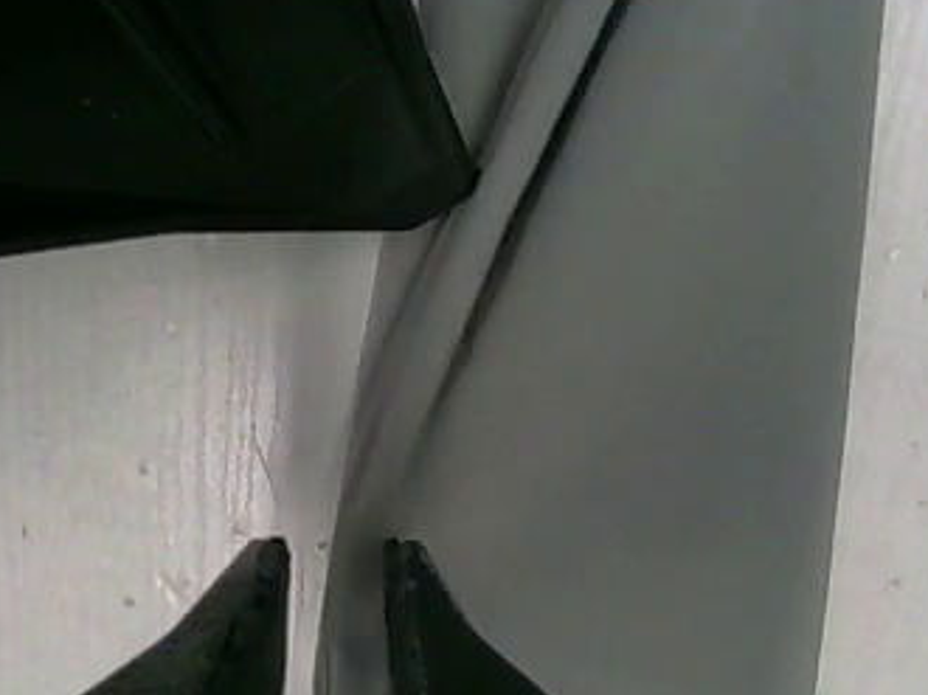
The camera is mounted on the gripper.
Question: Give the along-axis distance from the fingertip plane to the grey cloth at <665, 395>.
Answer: Something like 2.7 cm.

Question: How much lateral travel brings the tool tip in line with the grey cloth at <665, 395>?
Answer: Roughly 4.8 cm right.

